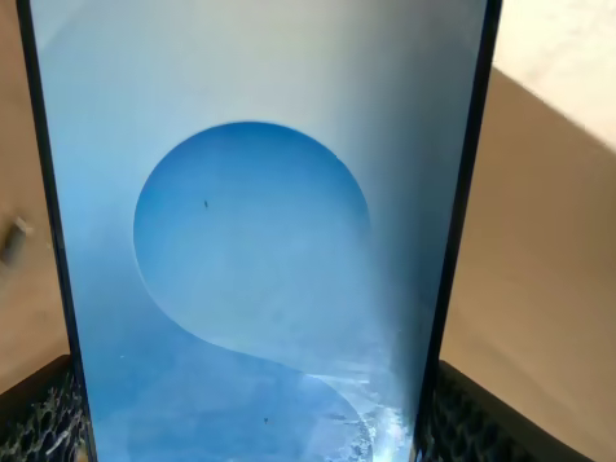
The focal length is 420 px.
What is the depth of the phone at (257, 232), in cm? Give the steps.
True span ≈ 7.4 cm
Edge pixels: (53, 232), (460, 232)
Span in the image = 460 − 53 = 407 px
Depth = focal length × true span ÷ span in the image = 420 × 7.4 ÷ 407 = 7.6 cm
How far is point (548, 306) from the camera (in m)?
0.802
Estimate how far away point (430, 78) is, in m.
0.068
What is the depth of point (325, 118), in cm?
7.0
